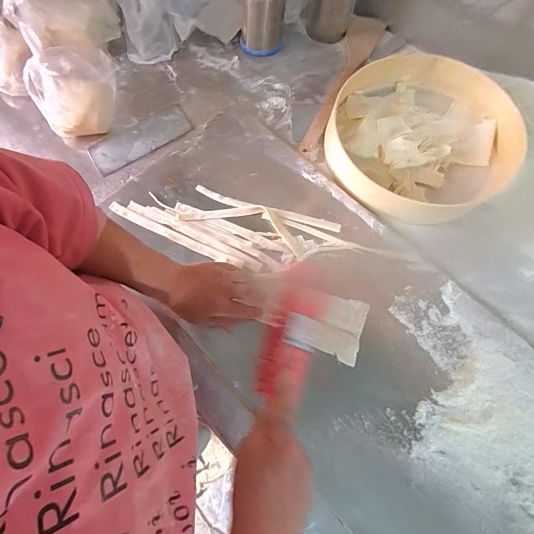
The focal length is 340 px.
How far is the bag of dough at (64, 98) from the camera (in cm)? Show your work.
Edges: (26, 89), (116, 89)
True size ≈ 15.9 cm
Apparent size = 116 - 26 = 90 px
Depth = focal length × true size / apparent size = 340 × 15.9 / 90 = 60.1 cm
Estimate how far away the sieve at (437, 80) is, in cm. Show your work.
Edges: (323, 139), (527, 139)
True size ≈ 34.7 cm
Apparent size = 527 - 323 = 204 px
Depth = focal length × true size / apparent size = 340 × 34.7 / 204 = 57.8 cm
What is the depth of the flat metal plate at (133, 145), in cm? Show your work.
Edges: (93, 162), (186, 115)
True size ≈ 19.7 cm
Apparent size = √((186 - 93)² + (162 - 115)²) = 104 px
Depth = focal length × true size / apparent size = 340 × 19.7 / 104 = 64.4 cm
